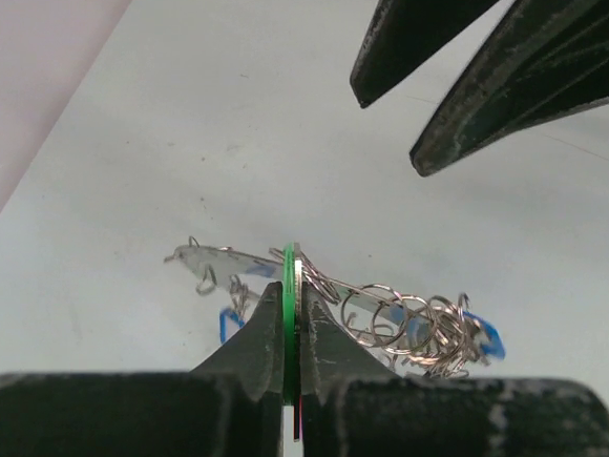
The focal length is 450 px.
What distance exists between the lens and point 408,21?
13.3 cm

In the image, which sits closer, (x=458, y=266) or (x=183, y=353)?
(x=458, y=266)

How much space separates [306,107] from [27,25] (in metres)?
0.352

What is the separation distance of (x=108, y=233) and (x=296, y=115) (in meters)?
0.254

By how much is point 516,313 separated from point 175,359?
31.2 centimetres

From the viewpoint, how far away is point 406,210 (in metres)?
0.404

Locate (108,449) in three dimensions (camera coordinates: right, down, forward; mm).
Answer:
(-14, 15, 31)

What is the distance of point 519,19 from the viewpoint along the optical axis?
0.322ft

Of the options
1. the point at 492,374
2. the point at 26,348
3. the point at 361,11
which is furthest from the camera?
the point at 26,348

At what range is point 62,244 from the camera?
1.760 ft

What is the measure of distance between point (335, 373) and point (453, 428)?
0.048 meters

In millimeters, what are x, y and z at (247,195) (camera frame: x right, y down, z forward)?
(-59, -33, 465)

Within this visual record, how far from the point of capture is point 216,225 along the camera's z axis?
1.535 feet

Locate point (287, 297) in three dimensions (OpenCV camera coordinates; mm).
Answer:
(-5, 19, 123)

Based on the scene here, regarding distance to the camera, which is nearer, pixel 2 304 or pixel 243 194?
pixel 243 194

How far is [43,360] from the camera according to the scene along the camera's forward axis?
0.498m

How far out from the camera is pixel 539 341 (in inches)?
13.46

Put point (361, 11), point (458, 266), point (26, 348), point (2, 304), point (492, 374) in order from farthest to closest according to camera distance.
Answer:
point (2, 304)
point (26, 348)
point (361, 11)
point (458, 266)
point (492, 374)

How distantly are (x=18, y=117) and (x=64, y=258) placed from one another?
196 millimetres

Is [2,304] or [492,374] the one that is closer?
[492,374]

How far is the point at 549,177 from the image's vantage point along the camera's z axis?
1.218 ft

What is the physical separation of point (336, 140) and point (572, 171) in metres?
0.207

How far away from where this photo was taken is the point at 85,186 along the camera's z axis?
1.798ft
